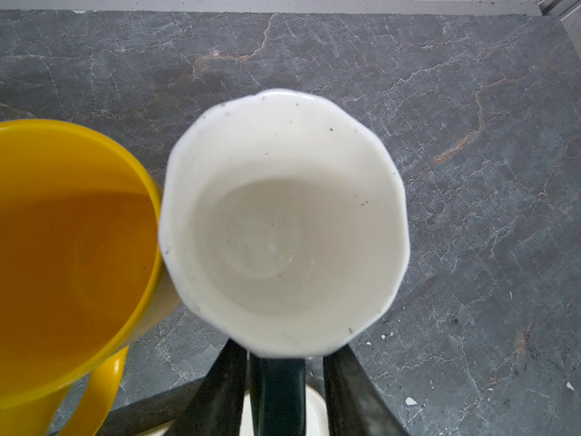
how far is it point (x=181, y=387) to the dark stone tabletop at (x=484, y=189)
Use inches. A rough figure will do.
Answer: Around 12 inches.
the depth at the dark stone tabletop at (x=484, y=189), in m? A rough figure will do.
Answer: Around 0.25 meters.
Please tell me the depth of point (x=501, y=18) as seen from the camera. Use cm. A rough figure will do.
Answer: Around 31 centimeters.
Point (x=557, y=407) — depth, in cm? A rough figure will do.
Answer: Around 22 centimeters.
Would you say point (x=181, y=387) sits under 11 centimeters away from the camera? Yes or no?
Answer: No.
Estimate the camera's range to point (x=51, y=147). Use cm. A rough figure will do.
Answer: Around 9 centimeters.
